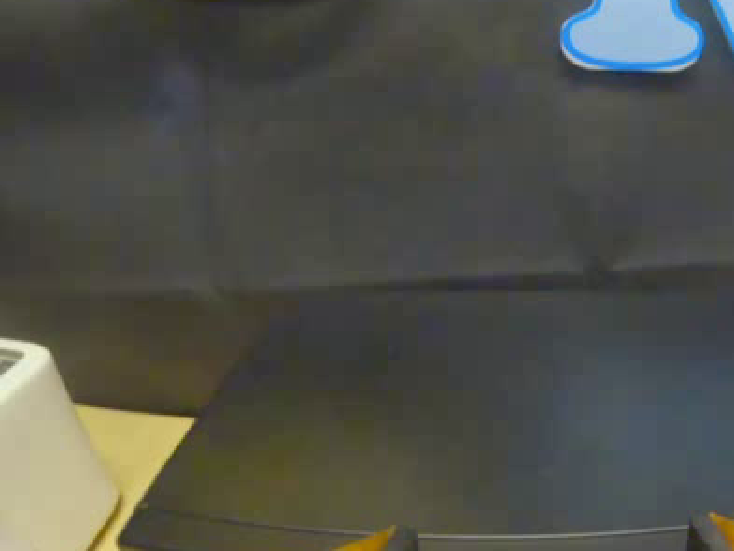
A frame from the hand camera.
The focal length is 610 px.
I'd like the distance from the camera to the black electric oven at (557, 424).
22.6 centimeters from the camera.
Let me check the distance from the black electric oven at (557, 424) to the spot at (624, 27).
Close to 33.6 centimeters.
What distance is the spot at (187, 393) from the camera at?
It's roughly 59.4 centimeters from the lens.
